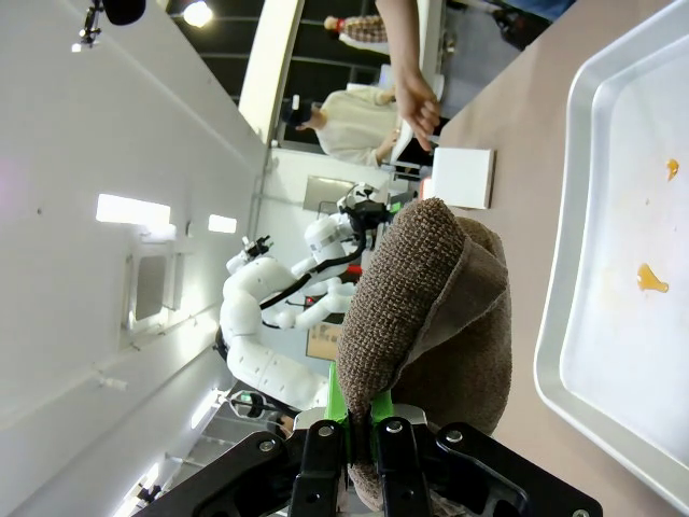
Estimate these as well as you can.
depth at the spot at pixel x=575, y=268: 0.36 meters
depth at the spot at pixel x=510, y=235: 0.56 meters
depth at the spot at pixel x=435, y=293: 0.12 meters
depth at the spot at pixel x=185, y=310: 3.62 meters
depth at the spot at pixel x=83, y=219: 1.95 meters
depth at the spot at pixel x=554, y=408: 0.32 meters
